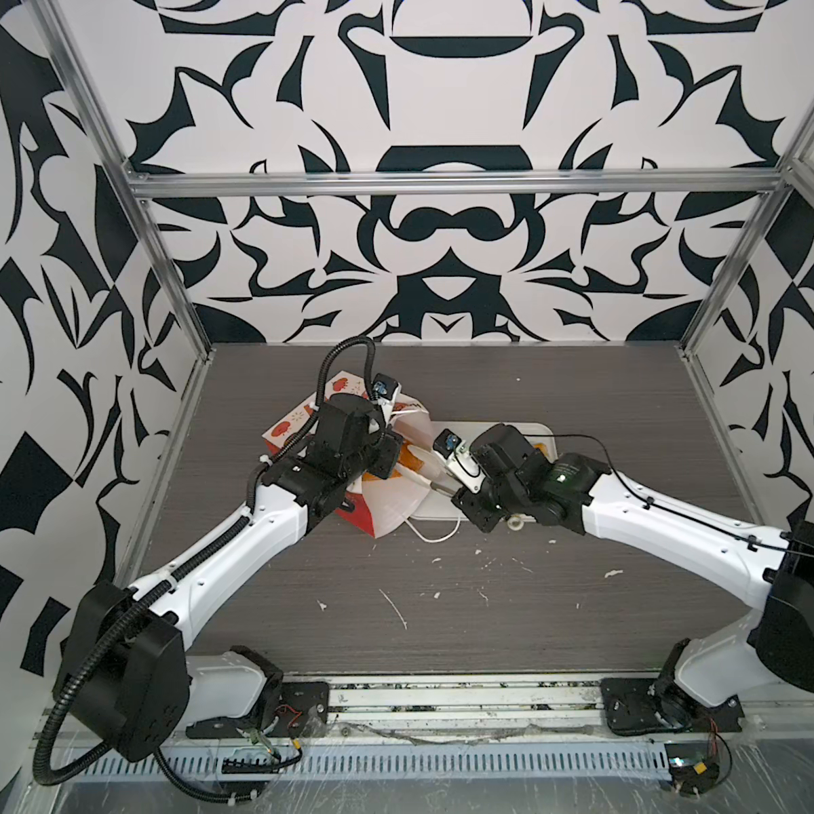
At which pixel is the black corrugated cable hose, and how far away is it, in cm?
(43, 746), 35.5 cm
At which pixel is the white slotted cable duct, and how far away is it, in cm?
(436, 759), 71.5 cm
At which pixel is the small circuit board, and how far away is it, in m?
(693, 768), 0.709 m
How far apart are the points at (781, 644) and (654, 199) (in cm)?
82.6
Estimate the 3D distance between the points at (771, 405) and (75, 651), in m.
1.129
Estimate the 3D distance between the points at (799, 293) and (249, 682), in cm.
107.6
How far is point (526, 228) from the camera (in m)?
1.050
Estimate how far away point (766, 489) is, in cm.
102.2
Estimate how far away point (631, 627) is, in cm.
82.8
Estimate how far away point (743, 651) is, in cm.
51.3
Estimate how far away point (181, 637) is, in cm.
44.0
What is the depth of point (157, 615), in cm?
42.1
